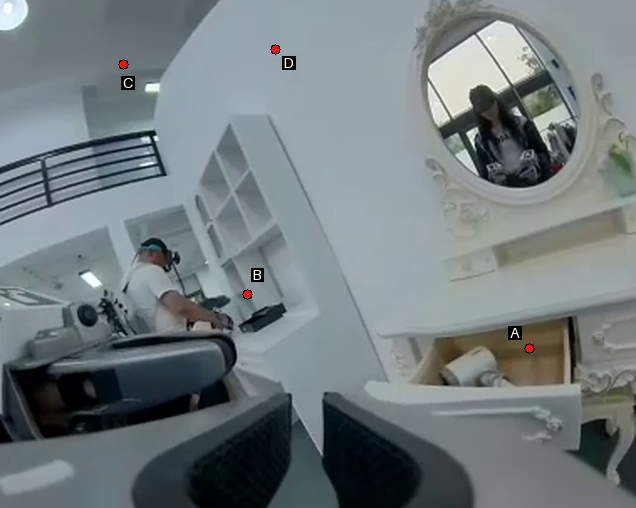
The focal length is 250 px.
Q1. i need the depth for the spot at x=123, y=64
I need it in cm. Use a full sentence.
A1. As far as I can tell, the spot at x=123, y=64 is 270.5 cm from the camera.

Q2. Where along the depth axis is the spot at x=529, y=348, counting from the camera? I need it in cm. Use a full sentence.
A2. As far as I can tell, the spot at x=529, y=348 is 47.5 cm from the camera.

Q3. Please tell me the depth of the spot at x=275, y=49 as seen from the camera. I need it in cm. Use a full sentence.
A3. The spot at x=275, y=49 is at a depth of 114.7 cm.

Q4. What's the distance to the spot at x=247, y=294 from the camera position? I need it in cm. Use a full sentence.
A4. The spot at x=247, y=294 has a depth from the camera of 184.4 cm.

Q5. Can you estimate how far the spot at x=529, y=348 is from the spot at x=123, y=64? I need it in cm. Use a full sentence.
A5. Between the spot at x=123, y=64 and the spot at x=529, y=348, the distance is 510.2 cm.

